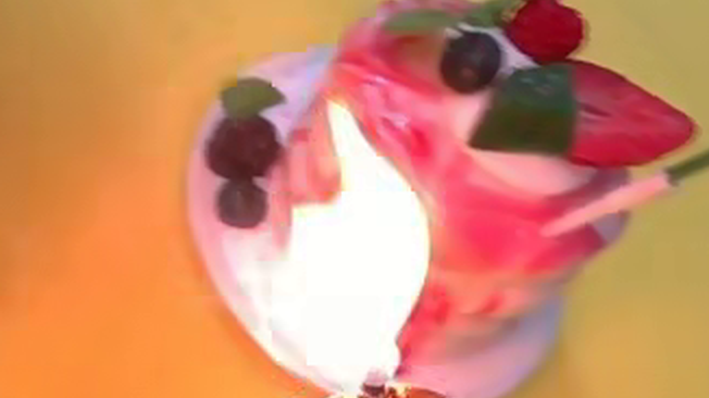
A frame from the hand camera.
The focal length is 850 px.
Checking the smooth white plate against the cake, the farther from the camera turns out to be the smooth white plate.
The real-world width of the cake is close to 11 centimetres.
